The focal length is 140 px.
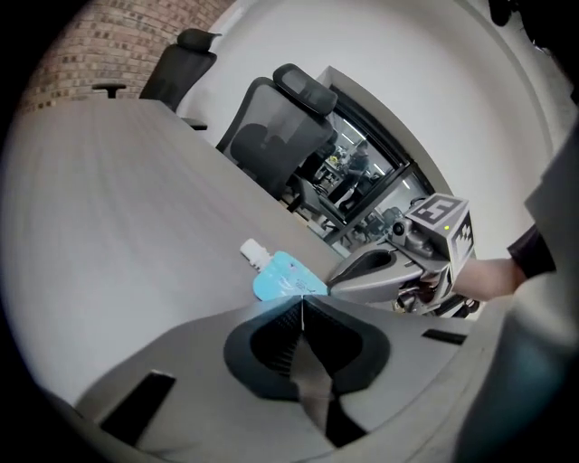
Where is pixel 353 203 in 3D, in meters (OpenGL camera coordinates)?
(0.516, 0.222, -1.270)

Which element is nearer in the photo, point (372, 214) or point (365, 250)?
point (365, 250)

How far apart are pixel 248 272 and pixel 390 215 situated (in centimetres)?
141.1

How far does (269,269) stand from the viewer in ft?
0.403

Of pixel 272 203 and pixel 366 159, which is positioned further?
pixel 366 159

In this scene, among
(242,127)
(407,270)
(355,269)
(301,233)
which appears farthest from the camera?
(242,127)

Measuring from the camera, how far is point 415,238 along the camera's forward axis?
137 mm

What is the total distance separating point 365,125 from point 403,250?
1.186 metres

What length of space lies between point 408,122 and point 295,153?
0.800 metres

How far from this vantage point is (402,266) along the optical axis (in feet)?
0.411

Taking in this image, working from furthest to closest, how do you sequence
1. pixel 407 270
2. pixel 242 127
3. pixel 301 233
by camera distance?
pixel 242 127 → pixel 301 233 → pixel 407 270

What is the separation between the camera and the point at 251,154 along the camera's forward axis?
65.1 cm

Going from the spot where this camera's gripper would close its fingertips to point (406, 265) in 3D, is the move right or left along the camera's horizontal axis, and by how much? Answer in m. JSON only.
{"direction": "right", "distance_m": 0.109}

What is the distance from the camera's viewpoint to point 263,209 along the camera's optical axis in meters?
0.187

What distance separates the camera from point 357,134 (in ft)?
3.189

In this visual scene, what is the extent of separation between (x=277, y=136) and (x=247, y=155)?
0.189 m

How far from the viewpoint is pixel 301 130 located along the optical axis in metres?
0.623

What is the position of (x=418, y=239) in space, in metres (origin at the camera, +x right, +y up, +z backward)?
(0.142, -0.015, -0.134)

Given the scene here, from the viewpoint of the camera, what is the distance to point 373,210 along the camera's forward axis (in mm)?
1174

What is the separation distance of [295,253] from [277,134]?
692 millimetres

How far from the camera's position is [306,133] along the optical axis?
63.1 centimetres

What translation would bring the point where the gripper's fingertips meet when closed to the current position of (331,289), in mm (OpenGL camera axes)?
(26, -16, -30)

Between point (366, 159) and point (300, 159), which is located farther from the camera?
point (366, 159)

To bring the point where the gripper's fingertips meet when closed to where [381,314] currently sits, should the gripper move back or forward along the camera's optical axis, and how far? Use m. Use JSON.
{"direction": "back", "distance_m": 0.046}

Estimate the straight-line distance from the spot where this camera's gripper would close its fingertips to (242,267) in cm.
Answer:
6.1

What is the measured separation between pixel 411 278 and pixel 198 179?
265 millimetres

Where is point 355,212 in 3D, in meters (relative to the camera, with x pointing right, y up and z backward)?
(0.519, 0.130, -1.236)
